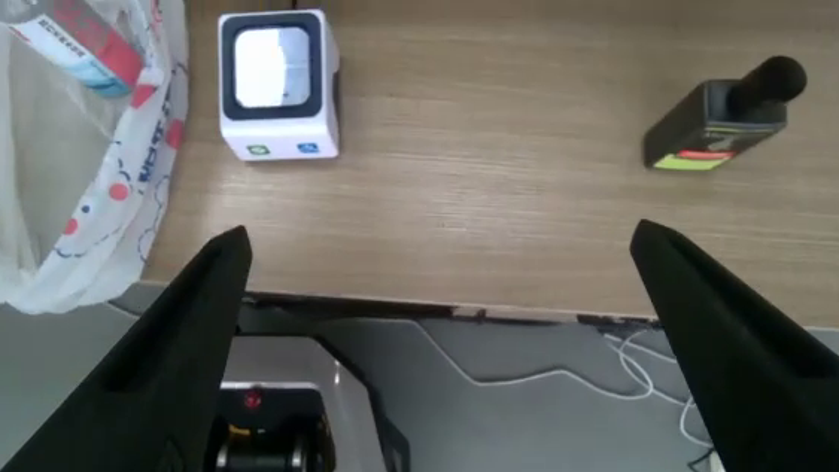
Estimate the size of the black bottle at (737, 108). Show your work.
Actual span ≈ 13.3 cm
Opposite edges: (644, 161), (804, 71)
Span in pixels = √((804 - 644)² + (161 - 71)²) = 184 px
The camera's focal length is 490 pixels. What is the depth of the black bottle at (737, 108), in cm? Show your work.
Distance = focal length · actual span / span in pixels = 490 · 13.3 / 184 = 35.4 cm
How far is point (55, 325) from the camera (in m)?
1.193
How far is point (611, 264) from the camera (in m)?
0.433
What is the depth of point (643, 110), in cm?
45.2
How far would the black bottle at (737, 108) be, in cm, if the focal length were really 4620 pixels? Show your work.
Distance = focal length · actual span / span in pixels = 4620 · 13.3 / 184 = 333.9 cm
